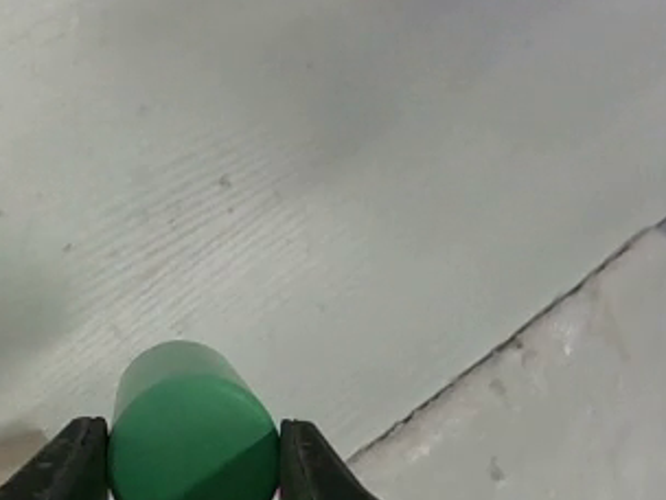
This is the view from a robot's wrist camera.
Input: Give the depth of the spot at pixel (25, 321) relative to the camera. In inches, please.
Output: 10.2 in.
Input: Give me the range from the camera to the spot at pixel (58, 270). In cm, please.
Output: 26.5 cm, roughly.
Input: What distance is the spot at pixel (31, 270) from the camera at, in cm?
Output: 26.1 cm, roughly.
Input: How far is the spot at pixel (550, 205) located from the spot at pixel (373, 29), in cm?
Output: About 10.5 cm.
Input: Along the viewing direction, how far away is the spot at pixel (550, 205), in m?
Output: It's roughly 0.364 m from the lens.
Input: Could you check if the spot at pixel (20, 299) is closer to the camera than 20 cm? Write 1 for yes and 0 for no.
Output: 0
